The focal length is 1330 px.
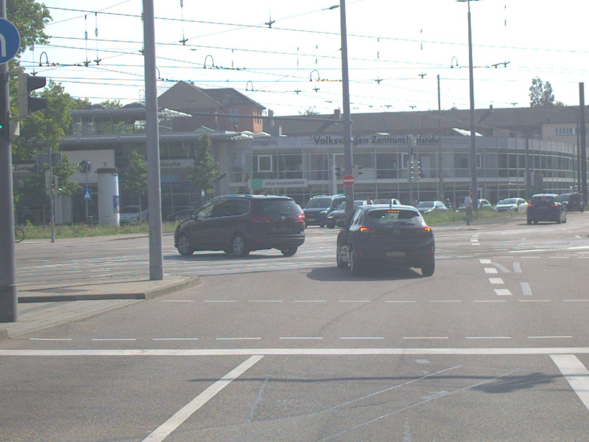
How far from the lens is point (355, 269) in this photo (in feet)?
94.6

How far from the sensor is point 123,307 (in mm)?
19196

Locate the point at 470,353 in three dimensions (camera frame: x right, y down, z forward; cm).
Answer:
(177, 132, 1336)

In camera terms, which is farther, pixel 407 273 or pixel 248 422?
pixel 407 273

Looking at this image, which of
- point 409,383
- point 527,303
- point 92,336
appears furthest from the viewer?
point 527,303

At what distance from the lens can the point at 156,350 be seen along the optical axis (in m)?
13.8

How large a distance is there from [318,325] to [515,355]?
365 centimetres

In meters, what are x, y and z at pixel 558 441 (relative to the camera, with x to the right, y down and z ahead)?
(1.71, 1.42, 8.62)

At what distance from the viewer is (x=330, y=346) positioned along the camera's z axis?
554 inches

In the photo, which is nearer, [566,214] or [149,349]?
[149,349]

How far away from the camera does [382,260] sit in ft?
86.0

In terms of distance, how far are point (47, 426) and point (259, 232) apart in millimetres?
27696

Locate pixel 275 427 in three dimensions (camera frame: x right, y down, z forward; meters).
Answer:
(-0.13, 1.40, 9.05)

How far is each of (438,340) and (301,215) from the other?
70.1 ft

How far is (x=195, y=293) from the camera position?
866 inches

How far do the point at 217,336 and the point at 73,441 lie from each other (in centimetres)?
670

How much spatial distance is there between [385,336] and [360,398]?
4889 millimetres

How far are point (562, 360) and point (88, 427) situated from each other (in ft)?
18.5

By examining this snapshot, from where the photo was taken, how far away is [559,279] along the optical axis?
2595cm

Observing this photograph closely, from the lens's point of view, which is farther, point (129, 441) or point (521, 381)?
point (521, 381)

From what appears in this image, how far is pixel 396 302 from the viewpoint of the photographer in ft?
67.5

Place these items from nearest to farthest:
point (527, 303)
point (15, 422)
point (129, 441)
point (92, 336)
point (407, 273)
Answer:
point (129, 441) < point (15, 422) < point (92, 336) < point (527, 303) < point (407, 273)

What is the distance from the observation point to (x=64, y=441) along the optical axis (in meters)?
8.53
